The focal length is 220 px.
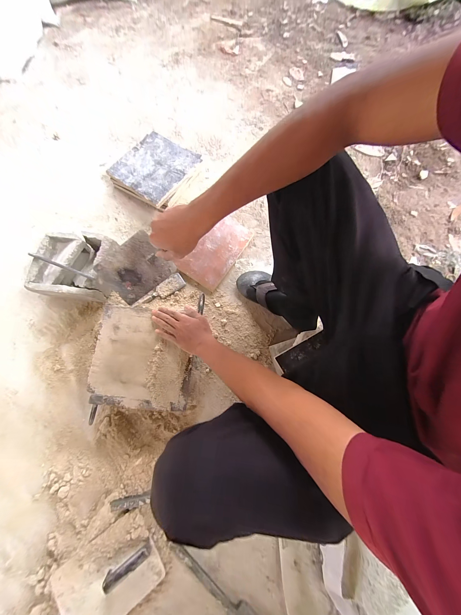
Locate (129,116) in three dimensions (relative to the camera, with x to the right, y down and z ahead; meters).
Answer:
(-0.400, -0.755, 0.853)

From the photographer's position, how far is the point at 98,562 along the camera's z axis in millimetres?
517

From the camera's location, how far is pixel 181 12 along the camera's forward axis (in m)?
0.998

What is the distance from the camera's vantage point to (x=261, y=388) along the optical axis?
1.002 ft

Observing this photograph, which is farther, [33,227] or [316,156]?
[33,227]

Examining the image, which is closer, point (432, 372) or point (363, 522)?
point (363, 522)

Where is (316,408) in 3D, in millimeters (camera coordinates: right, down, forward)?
(102, 121, 256)

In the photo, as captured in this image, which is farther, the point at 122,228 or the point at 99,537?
the point at 122,228

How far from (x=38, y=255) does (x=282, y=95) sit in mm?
1148

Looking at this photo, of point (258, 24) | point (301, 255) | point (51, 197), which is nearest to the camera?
point (301, 255)

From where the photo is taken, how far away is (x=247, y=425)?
1.015ft

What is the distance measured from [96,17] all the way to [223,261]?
1.339m

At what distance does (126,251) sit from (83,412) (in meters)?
0.502

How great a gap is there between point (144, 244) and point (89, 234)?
31.7cm

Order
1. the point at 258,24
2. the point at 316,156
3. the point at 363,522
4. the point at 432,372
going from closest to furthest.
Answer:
the point at 363,522 < the point at 432,372 < the point at 316,156 < the point at 258,24

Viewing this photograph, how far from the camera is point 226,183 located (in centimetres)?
32.7

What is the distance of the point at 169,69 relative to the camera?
0.912 m

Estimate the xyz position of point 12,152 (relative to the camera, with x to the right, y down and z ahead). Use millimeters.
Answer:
(-820, -583, 810)

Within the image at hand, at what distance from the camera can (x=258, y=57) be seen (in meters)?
0.979

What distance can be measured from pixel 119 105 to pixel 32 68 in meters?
0.446

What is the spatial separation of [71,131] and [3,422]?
104.7 cm

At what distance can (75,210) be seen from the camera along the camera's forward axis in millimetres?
762

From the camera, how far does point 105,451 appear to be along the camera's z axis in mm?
599
